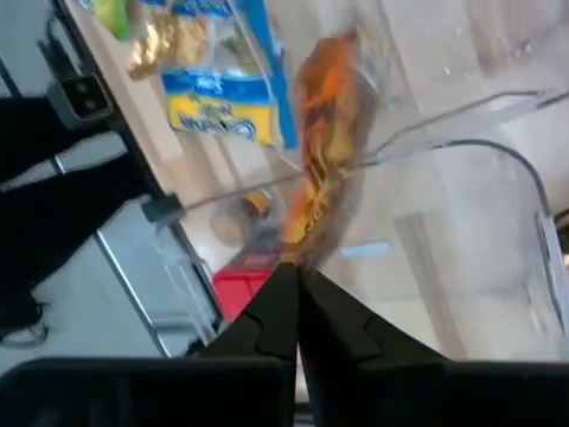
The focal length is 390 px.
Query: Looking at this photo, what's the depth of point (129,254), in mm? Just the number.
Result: 1802
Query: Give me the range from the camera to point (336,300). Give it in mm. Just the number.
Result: 81
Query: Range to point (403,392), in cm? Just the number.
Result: 4.4
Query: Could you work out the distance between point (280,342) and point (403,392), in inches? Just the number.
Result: 0.9
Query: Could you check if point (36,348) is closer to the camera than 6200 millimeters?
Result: Yes
